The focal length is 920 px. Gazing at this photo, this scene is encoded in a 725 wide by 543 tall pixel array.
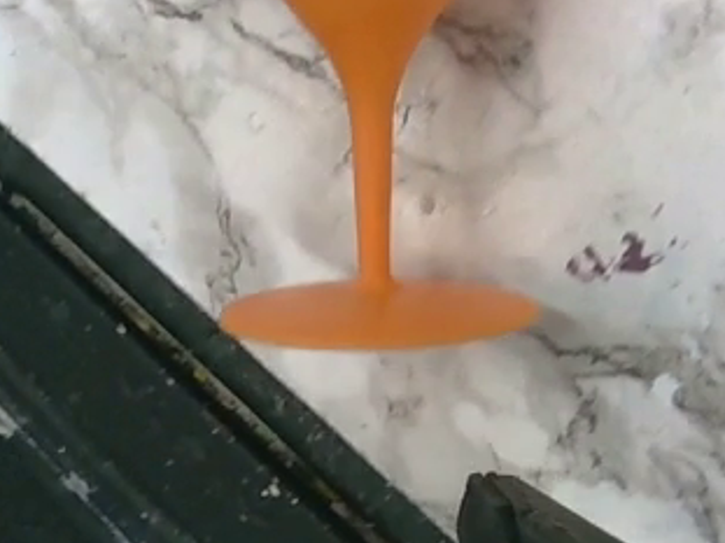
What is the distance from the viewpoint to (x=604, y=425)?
0.241 meters

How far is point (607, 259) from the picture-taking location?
235 millimetres

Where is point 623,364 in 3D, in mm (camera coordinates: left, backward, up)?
(-65, -237, -24)

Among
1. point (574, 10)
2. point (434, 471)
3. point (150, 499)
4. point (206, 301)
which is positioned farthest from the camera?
point (150, 499)

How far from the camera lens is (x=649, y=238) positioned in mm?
231

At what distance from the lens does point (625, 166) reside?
0.231m

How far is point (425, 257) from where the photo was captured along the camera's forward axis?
0.254 m

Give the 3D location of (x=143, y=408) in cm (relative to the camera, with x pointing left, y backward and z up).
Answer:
(7.4, -30.1, -4.6)

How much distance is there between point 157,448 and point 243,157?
0.338 feet

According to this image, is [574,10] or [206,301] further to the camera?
[206,301]

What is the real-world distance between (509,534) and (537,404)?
0.398 feet

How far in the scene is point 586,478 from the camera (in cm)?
24.4

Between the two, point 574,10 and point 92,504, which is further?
point 92,504

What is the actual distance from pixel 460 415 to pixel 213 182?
0.330ft

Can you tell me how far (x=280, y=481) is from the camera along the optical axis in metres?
0.285

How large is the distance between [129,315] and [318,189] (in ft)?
0.276

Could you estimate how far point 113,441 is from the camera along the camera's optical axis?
30.8cm

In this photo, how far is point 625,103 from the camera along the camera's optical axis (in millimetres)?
229

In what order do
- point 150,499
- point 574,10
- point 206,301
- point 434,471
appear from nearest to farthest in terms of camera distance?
point 574,10 → point 434,471 → point 206,301 → point 150,499

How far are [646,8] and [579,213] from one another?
49mm

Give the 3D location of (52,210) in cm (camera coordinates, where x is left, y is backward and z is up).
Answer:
(10.6, -30.9, 2.1)

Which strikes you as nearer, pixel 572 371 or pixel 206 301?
pixel 572 371

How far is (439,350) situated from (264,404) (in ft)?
0.201
